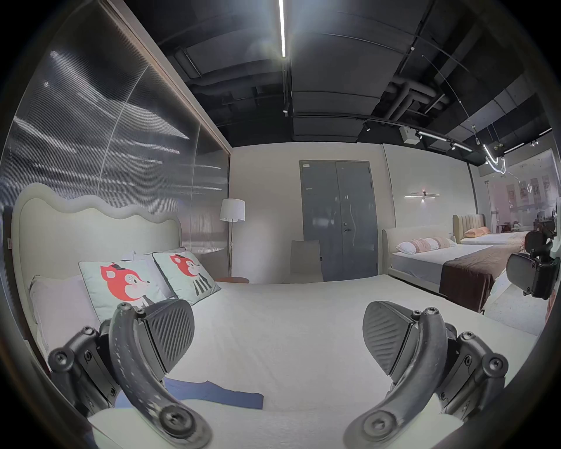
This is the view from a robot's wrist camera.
Figure out whether point [391, 148] or point [193, 160] is nearer the camera. -> point [193, 160]
What distance separates point [159, 107] from the camera (feet)? -> 3.6 ft
I'd like the distance from the camera to point [154, 119]. (in feet) -> 3.5 ft
